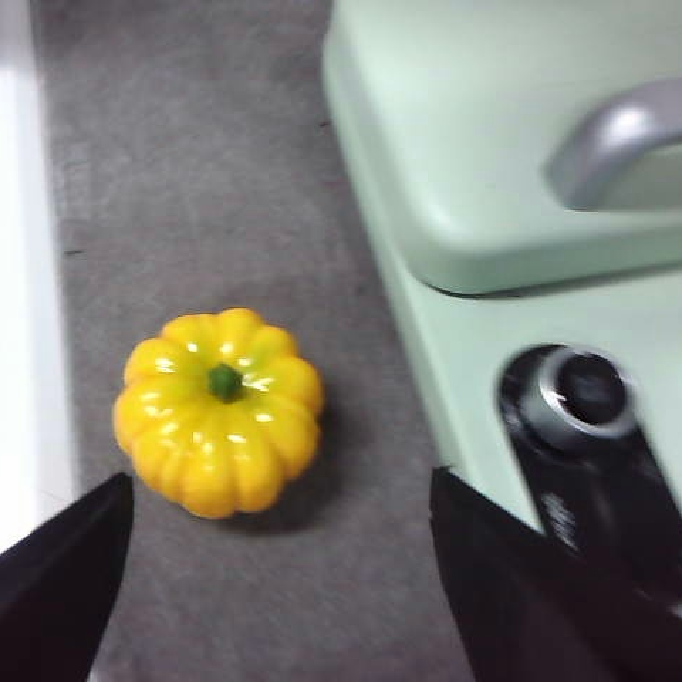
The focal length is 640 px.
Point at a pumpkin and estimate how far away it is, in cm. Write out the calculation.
Position in the image: (220, 412)
Edge pixels: (162, 329), (278, 496)
Span in pixels = sqrt((278 - 162)**2 + (496 - 329)**2) = 203 px
Physical span ~ 7.9 cm
Depth = focal length * physical span / span in pixels = 640 * 7.9 / 203 = 24.9 cm
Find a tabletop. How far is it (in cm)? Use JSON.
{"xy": [196, 185], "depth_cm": 34.5}
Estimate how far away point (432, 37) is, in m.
0.27
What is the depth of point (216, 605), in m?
0.25
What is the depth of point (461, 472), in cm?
23.0
